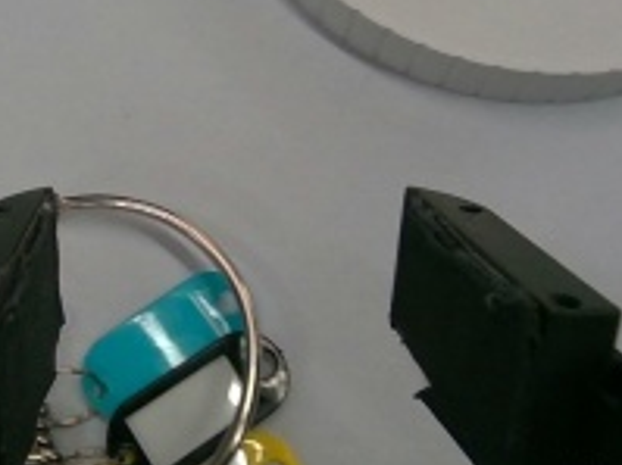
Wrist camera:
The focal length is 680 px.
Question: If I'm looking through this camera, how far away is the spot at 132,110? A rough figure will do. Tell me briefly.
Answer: It's roughly 19 centimetres from the lens.

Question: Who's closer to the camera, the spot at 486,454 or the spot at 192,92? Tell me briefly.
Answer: The spot at 486,454, it seems.

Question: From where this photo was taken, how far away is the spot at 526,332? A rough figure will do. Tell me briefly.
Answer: That's 8 centimetres.

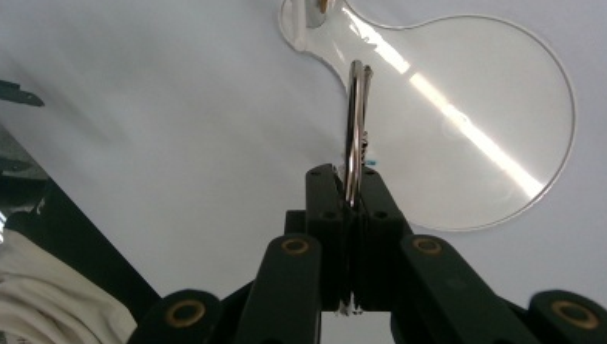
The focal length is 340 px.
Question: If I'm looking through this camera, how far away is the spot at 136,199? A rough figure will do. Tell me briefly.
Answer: It's roughly 34 centimetres from the lens.

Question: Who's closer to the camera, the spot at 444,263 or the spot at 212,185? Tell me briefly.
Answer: The spot at 444,263, it seems.

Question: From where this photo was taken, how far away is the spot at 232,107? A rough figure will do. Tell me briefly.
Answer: That's 31 centimetres.

